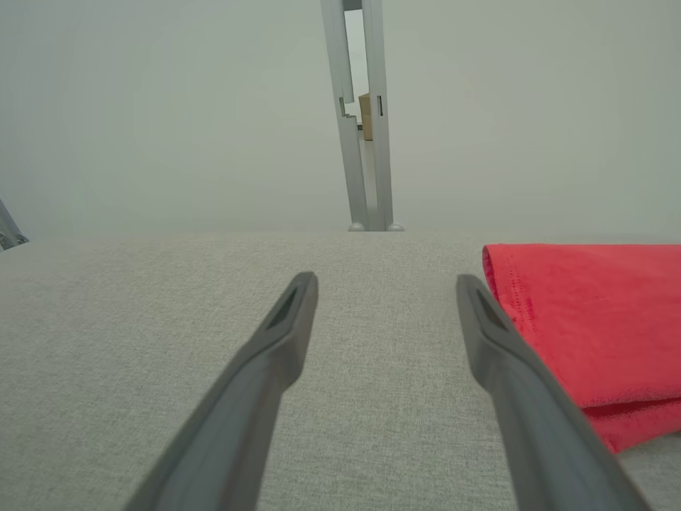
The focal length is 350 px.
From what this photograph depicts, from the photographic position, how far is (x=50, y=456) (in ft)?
0.784

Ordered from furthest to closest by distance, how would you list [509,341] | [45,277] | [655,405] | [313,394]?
[45,277] > [313,394] > [655,405] > [509,341]

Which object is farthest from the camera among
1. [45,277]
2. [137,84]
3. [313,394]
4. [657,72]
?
[137,84]

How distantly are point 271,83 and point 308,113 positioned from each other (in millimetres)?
87

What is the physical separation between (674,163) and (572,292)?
0.611 metres

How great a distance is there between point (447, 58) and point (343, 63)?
0.184m

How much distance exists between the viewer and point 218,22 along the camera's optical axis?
2.106ft

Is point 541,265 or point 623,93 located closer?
point 541,265

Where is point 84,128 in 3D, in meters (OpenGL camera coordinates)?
(-0.580, 0.287, -0.822)

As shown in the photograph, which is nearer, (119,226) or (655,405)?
(655,405)

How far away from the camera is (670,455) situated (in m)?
0.177

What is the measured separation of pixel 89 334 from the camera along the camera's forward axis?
0.340m

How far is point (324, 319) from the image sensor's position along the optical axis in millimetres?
310

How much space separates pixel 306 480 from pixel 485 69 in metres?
0.644

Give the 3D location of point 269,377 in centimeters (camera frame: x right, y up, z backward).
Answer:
(-1.5, -2.6, -7.7)

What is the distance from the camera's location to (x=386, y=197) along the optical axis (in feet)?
2.439

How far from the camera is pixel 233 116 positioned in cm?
72.9

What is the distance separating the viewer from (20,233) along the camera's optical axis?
103.8 centimetres

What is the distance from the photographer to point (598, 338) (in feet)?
0.644

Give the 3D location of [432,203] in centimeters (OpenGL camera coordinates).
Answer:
(19.3, 11.0, -72.4)

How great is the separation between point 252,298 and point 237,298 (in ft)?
0.052

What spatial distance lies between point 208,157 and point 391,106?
0.416 meters

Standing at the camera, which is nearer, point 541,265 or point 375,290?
point 541,265
